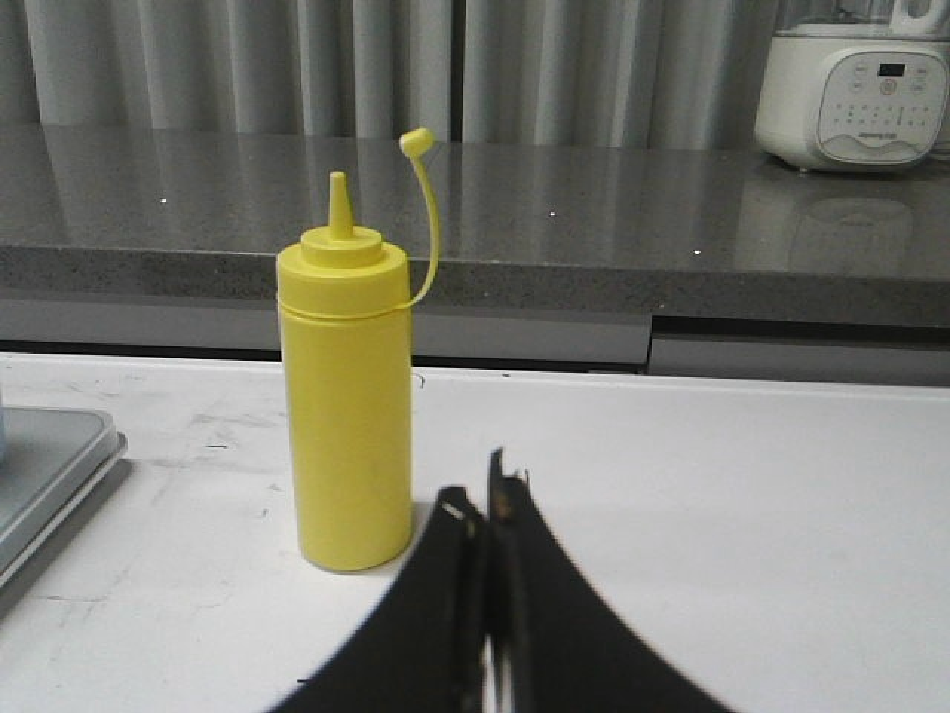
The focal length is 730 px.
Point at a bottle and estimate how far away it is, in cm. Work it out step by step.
Position in the image: (345, 303)
Opposite edges: (281, 340), (409, 353)
Size in pixels = sqrt((409 - 281)^2 + (353 - 340)^2) = 129 px
True size ≈ 6.0 cm
Depth = focal length * true size / size in pixels = 730 * 6.0 / 129 = 34.0 cm
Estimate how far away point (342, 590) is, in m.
0.37
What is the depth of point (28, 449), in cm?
41.2
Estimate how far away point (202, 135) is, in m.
1.10
